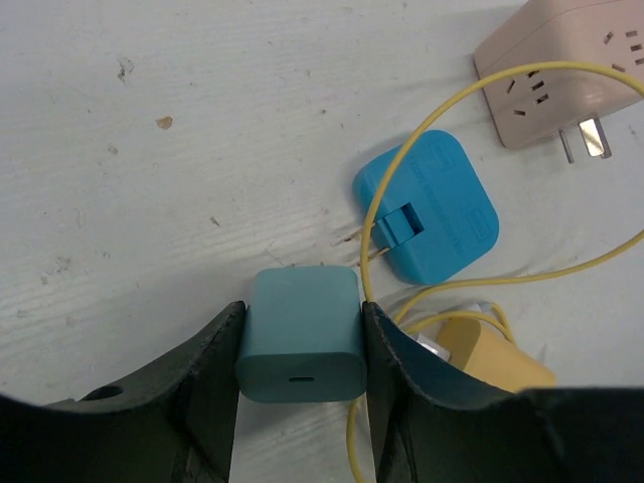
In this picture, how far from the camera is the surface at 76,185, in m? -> 0.155 metres
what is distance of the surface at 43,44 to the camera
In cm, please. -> 15.7 centimetres
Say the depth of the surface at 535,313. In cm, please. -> 20.9 centimetres
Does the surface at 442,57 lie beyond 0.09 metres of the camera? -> Yes
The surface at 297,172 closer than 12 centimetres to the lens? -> No
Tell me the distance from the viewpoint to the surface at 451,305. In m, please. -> 0.195 metres
